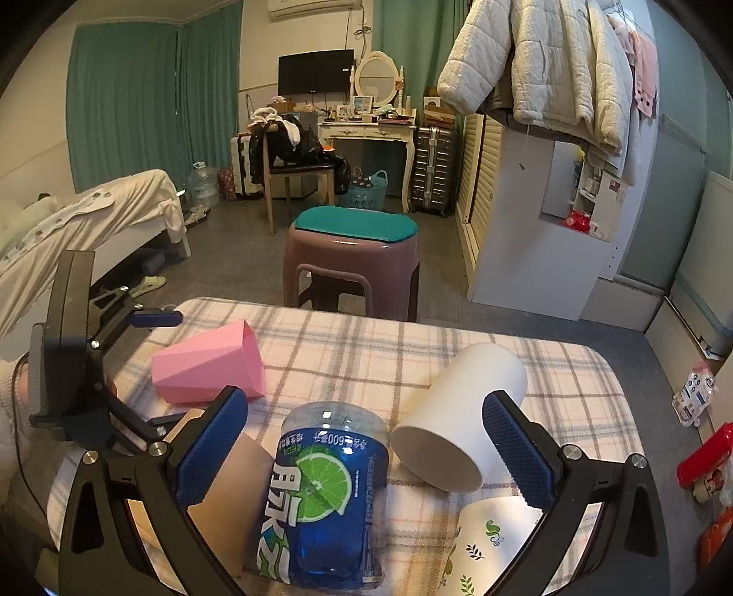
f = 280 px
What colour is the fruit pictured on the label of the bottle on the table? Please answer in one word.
Green
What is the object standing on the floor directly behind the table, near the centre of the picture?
It is a plastic stool.
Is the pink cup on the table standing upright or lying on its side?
The pink cup is lying on its side.
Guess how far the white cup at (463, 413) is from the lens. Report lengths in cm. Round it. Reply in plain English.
From where the picture was taken, the white cup at (463, 413) is about 15 cm away.
